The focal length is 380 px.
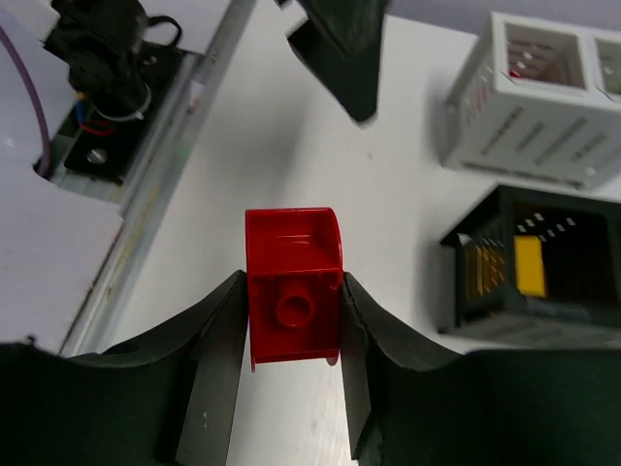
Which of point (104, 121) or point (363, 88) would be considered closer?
point (363, 88)

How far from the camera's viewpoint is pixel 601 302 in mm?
289

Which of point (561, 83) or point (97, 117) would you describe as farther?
point (97, 117)

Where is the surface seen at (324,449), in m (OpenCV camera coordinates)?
(0.013, 0.191, 0.343)

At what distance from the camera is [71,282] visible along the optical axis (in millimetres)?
380

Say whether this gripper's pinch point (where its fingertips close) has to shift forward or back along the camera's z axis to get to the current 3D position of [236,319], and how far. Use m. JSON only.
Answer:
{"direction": "back", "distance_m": 0.035}

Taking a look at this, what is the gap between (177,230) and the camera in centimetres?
41.3

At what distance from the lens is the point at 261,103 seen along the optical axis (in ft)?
1.59

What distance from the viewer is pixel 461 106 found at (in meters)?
0.47

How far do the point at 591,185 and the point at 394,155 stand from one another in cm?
23.6

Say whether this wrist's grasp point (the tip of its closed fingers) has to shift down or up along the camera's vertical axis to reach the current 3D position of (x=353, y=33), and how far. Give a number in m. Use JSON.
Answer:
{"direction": "up", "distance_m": 0.093}

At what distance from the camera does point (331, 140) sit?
1.538 feet

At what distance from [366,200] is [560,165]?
0.726ft

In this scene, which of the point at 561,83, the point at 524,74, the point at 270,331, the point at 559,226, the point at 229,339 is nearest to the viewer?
the point at 229,339

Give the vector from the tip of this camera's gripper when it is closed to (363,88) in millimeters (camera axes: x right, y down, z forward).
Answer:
(38, -106, 76)

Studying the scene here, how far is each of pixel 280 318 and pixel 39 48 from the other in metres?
0.57

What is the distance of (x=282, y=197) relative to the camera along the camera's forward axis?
43.5cm

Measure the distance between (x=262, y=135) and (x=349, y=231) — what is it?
0.16 m

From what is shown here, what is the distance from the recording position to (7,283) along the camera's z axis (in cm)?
37.6

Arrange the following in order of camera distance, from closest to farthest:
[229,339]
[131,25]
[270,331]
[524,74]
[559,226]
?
1. [229,339]
2. [270,331]
3. [559,226]
4. [131,25]
5. [524,74]

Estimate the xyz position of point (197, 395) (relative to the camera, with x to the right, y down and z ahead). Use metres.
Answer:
(-0.023, 0.031, 0.075)

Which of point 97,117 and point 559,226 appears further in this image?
point 97,117

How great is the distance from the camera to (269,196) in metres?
0.43

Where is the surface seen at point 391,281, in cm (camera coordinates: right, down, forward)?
(8.6, 4.5, 40.6)

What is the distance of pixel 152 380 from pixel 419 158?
0.46m

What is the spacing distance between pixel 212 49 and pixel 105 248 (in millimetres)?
309

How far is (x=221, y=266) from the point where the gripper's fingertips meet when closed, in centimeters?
26.7
